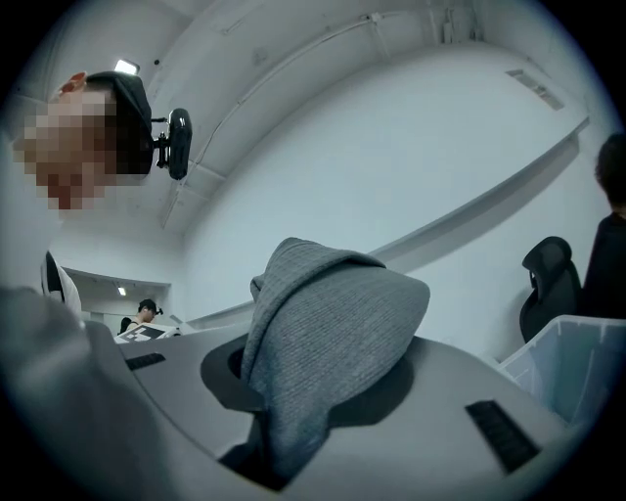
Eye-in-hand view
Query: Depth reading at the surface at <392, 163>? Answer in cm. Answer in a sentence.
Result: Looking through the camera, the surface at <392, 163> is about 66.5cm away.
Query: How far do you reckon the surface at <392, 163> is from the surface at <433, 215>? Answer in cm. Answer in a sentence.
Result: Measured in 3D, the distance from the surface at <392, 163> to the surface at <433, 215> is 34.9cm.
Query: How much farther off is the surface at <270, 227> than the surface at <433, 215>? Answer in cm. Answer in a sentence.
Result: Taking the surface at <433, 215> as the reference, the surface at <270, 227> is farther away by 52.4cm.
Query: Check whether the distance from the camera to the surface at <347, 178> exceeds 53cm. True or false?
Result: true
Query: Tell me: the surface at <352, 165> or the surface at <219, 120>, which is nearer the camera? Answer in a sentence.
Result: For the surface at <352, 165> versus the surface at <219, 120>, closer to the camera is the surface at <352, 165>.
Query: Could you estimate how far the surface at <222, 220> is from the camera? Answer in cm. Answer in a sentence.
Result: Seen from the camera, the surface at <222, 220> lies at a depth of 150.2cm.
